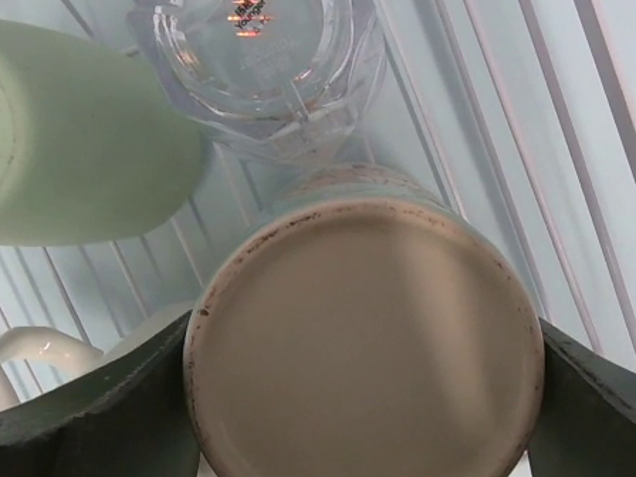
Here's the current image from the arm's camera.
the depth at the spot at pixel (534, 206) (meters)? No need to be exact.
approx. 0.25 meters
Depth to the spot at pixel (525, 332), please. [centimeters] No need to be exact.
approx. 11 centimeters
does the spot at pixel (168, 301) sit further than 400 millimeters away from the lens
no
